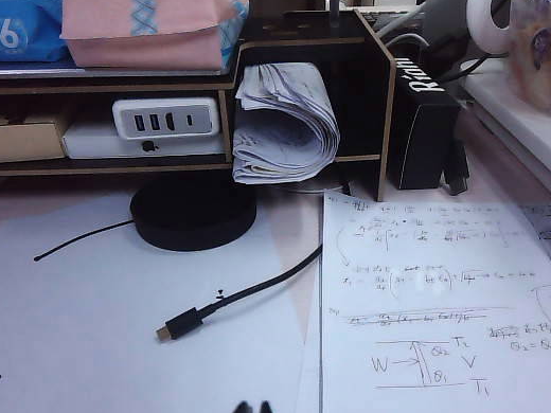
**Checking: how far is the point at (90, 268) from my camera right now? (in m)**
0.351 m

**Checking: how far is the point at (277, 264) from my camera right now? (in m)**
0.346 m

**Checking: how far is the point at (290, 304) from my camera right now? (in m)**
0.310 m

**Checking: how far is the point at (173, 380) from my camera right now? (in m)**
0.264 m

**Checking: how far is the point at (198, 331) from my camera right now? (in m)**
0.294 m

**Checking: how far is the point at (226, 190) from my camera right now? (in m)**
0.406 m

